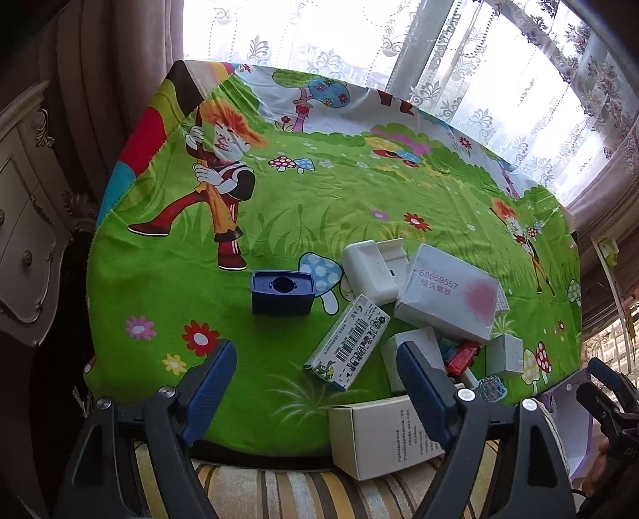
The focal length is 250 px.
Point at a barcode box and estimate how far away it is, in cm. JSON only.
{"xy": [347, 343], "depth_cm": 17.8}
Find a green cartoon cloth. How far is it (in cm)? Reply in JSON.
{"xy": [279, 208], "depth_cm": 26.6}
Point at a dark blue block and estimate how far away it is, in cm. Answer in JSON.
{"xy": [281, 292], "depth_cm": 19.2}
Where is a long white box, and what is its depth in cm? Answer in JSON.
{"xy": [383, 435], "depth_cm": 12.4}
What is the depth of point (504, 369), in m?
0.189
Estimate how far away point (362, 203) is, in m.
0.302
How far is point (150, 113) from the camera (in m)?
0.166
